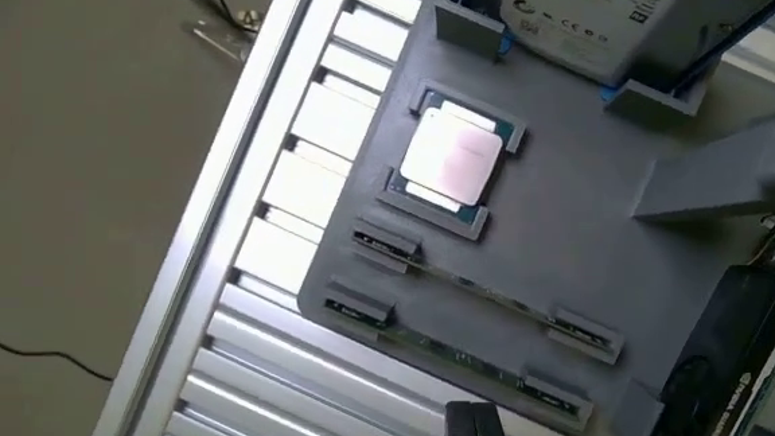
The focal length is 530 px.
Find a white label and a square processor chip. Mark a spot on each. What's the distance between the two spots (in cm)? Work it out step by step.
White label: pixel (581, 2), depth ≈ 20.5 cm
Square processor chip: pixel (452, 156), depth ≈ 26.2 cm
Difference in the image plane ≈ 6.8 cm
Depth difference = 26.2 - 20.5 = 5.7 cm
Total distance = √(difference in the image plane² + depth difference²) = √(6.8² + 5.7²) = 8.9 cm
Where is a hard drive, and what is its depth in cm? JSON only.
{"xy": [647, 12], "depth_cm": 19.4}
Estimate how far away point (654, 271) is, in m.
0.274
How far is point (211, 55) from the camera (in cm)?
114.4
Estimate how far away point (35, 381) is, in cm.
121.6
